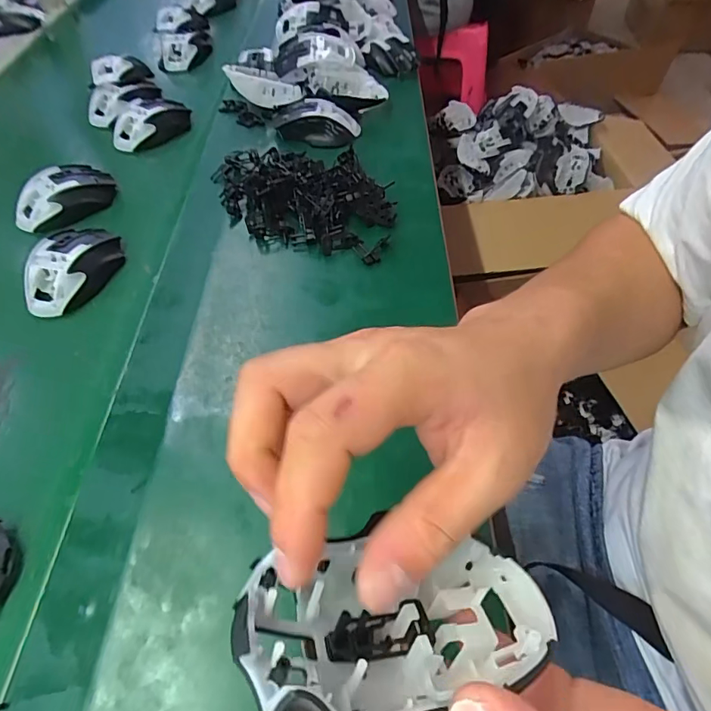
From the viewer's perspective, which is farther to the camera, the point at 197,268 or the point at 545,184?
the point at 545,184

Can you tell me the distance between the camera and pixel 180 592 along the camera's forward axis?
306mm

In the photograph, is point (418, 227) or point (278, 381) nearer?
point (278, 381)

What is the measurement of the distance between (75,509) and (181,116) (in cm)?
52.8

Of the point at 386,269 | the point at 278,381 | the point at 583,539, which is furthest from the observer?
the point at 386,269

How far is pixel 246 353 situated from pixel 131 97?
0.456m

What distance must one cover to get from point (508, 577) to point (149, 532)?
0.808ft

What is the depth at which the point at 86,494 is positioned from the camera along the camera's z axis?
1.118ft

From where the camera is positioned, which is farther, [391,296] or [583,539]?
[391,296]

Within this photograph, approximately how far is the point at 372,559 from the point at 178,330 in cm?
33.3

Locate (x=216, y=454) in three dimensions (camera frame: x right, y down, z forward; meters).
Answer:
(-0.108, 0.077, 0.365)

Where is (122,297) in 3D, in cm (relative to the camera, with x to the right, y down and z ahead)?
(-23.1, -5.7, 46.5)

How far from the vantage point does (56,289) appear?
0.445 m

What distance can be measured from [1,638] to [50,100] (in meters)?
1.109

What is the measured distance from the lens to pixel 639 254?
30.7 cm

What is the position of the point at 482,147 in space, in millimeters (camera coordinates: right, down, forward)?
(279, -455, 1029)

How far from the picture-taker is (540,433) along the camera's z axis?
7.55 inches

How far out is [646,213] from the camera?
32.9cm

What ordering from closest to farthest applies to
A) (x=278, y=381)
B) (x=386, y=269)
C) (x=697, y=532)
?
(x=278, y=381)
(x=697, y=532)
(x=386, y=269)

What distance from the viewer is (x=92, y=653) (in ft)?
0.930

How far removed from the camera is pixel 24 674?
27.9cm

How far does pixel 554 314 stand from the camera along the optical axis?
0.232m

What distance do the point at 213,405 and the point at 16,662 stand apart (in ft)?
0.652
